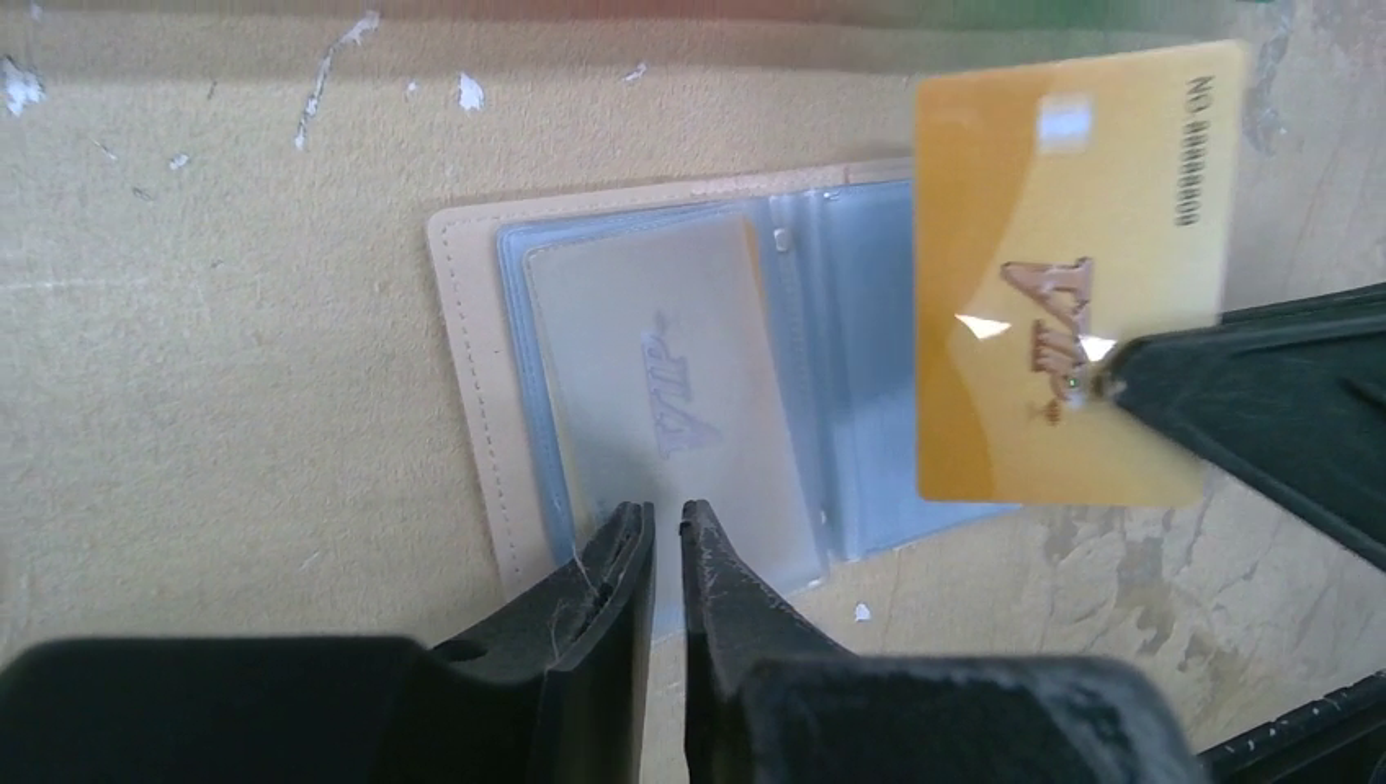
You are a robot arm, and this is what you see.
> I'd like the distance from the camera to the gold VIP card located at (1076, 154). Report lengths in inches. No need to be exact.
5in
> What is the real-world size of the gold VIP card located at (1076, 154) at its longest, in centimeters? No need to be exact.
8cm
